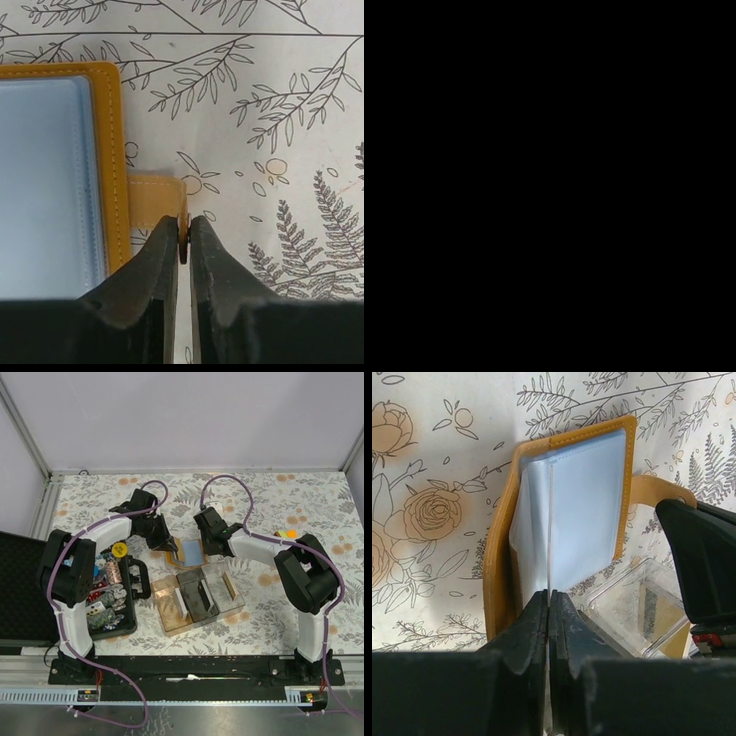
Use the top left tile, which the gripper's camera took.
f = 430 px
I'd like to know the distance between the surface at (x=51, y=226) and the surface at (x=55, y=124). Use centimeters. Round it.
4cm

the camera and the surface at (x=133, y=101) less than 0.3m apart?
Yes

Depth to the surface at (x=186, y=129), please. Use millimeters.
163mm

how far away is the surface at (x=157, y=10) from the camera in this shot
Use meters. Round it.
0.15m

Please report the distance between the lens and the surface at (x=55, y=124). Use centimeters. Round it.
15cm

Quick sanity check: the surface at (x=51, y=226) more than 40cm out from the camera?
No

